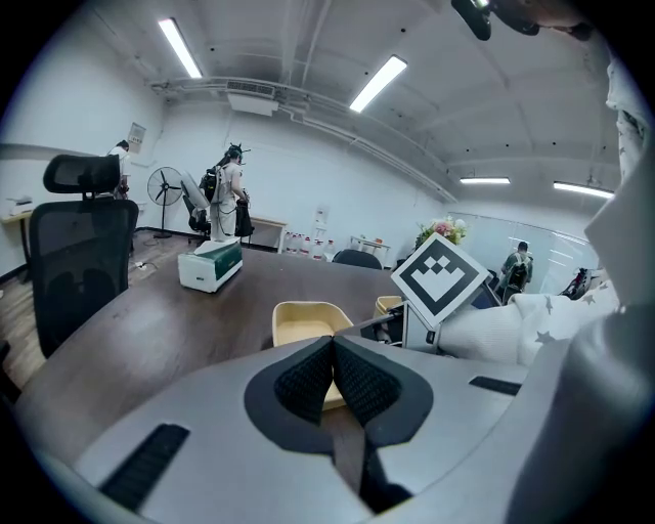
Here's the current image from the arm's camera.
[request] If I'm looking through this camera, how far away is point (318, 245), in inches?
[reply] It's 116.2 inches away.
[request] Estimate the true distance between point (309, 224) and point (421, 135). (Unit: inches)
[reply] 137.8 inches
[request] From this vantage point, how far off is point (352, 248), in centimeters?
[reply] 361.1 centimeters, roughly.
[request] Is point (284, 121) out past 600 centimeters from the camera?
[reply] no
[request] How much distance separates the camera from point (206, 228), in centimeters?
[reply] The depth is 241.6 centimeters.
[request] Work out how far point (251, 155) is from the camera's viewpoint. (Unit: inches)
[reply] It's about 101.3 inches away.
